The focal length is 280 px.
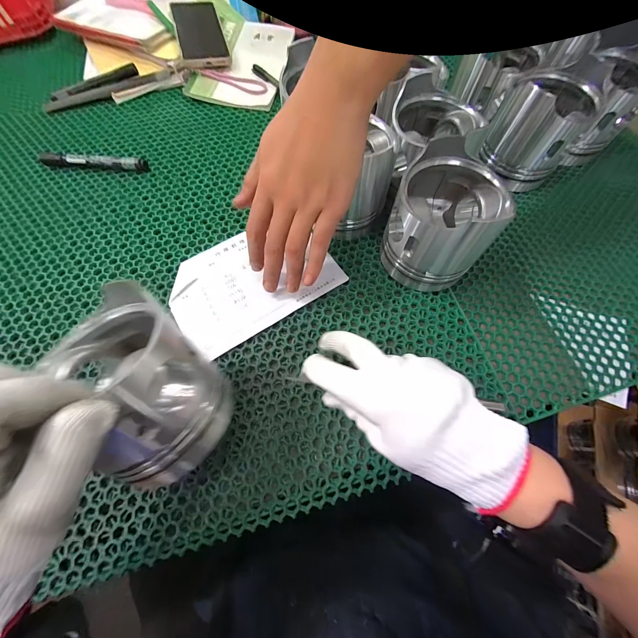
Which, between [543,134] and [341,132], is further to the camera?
[543,134]

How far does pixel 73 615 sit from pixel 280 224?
0.935 ft

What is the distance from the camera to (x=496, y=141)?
1.207 ft

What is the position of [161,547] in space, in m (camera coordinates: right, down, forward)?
(-0.130, 0.188, 0.231)

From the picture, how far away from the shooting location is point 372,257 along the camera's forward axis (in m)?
0.339

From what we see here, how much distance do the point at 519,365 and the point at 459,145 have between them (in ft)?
0.740

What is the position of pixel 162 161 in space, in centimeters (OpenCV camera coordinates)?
(-22.8, -22.9, 40.7)

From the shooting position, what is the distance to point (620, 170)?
393mm

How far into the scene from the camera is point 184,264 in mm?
336

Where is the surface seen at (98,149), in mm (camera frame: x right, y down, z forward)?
(-327, -252, 416)

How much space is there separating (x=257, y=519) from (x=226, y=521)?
2.6 cm

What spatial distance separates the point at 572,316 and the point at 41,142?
752 millimetres

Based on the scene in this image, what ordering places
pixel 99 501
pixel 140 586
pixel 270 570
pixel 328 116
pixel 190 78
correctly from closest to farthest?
1. pixel 328 116
2. pixel 99 501
3. pixel 270 570
4. pixel 140 586
5. pixel 190 78

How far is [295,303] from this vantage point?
313mm

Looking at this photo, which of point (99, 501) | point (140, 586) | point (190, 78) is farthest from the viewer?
point (190, 78)

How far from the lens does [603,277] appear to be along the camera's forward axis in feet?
1.081

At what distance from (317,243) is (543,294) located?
27.0 cm

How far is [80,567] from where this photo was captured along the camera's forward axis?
226 mm

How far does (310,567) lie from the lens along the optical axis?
1.015 ft

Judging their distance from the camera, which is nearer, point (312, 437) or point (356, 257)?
point (312, 437)

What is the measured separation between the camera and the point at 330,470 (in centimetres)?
25.2

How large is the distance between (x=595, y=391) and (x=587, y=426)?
0.571 m

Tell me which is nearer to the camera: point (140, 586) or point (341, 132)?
point (341, 132)
